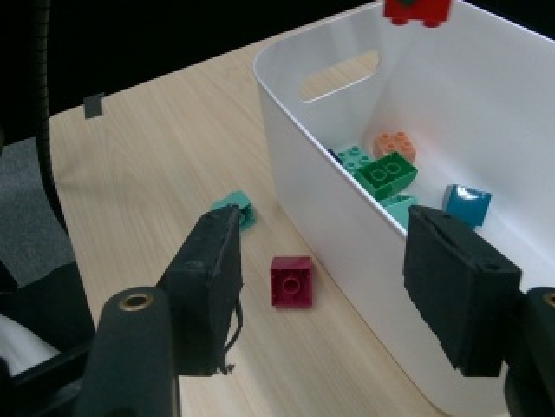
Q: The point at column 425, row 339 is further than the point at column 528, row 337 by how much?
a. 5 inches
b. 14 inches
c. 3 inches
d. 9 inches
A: a
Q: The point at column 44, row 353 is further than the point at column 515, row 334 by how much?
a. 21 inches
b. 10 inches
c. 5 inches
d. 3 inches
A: b
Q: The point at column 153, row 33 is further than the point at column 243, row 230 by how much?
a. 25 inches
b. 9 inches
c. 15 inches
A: a
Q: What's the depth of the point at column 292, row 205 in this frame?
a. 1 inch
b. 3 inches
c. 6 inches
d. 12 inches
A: d
